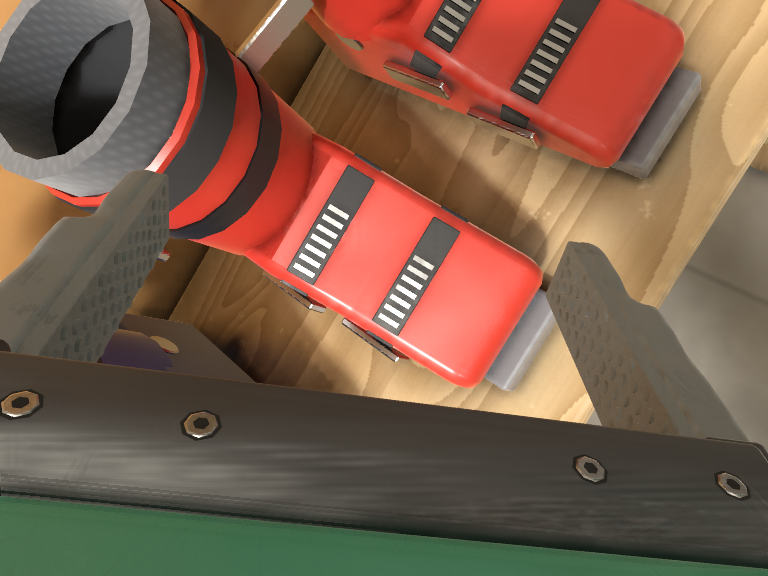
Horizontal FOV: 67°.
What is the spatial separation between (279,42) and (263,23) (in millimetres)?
15

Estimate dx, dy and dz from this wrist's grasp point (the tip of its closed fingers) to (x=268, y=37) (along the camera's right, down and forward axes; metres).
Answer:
(-0.062, -0.129, 0.165)

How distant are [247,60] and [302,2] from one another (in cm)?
4.5

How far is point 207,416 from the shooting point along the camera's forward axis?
7.1cm

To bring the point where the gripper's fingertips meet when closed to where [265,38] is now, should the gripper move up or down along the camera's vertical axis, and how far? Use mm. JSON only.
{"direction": "up", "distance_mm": 128}

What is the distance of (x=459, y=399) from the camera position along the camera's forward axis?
1.377 feet

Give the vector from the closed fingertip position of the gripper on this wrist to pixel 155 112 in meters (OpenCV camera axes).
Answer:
(-0.096, -0.063, 0.089)

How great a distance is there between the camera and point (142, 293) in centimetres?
55.5

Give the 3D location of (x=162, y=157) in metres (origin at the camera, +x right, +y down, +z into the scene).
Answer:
(-0.102, -0.060, 0.266)

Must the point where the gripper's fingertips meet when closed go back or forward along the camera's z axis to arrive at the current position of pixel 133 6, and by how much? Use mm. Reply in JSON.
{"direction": "forward", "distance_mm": 87}

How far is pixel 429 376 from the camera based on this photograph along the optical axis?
43.5 centimetres

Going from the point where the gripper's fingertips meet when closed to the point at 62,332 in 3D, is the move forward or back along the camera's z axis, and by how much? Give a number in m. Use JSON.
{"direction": "back", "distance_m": 0.065}

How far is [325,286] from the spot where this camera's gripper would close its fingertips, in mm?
213

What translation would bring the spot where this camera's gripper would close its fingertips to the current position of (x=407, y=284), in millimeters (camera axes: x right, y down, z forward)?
(19, 12, 205)

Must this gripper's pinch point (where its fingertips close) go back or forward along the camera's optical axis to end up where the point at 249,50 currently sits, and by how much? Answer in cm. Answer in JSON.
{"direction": "forward", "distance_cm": 16.3}

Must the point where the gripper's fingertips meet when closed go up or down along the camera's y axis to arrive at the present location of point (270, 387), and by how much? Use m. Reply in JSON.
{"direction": "down", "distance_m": 0.027}

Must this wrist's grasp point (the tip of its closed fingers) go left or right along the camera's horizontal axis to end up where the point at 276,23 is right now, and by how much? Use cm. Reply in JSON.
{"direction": "left", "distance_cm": 5.7}

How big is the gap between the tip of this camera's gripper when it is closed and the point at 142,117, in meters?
0.144

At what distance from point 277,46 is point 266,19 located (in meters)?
0.017

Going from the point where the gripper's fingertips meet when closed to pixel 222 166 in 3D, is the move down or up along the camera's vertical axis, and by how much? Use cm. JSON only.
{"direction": "up", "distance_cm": 4.8}
